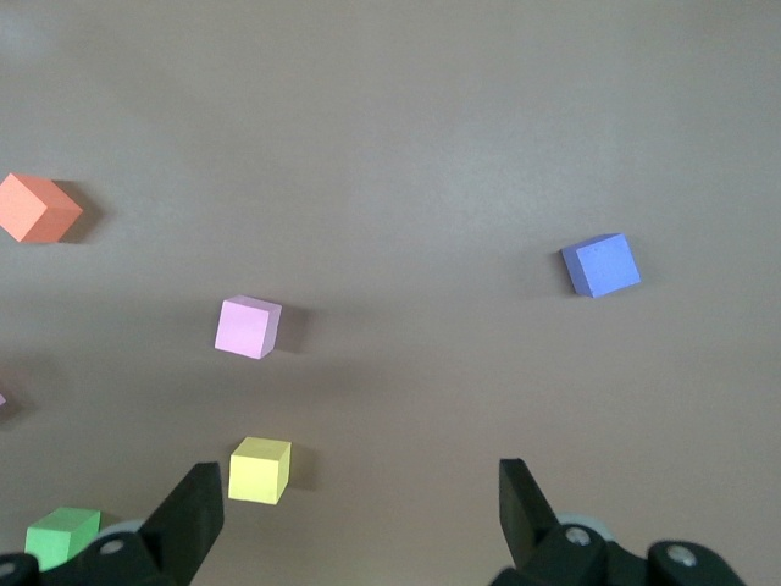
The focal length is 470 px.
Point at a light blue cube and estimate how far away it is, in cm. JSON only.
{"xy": [601, 263], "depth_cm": 54.8}
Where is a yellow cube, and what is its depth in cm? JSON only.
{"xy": [259, 460], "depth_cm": 60.1}
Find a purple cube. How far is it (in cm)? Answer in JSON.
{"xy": [248, 326], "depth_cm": 57.0}
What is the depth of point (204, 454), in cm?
66.6
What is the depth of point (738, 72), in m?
0.570
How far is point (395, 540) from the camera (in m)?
0.668
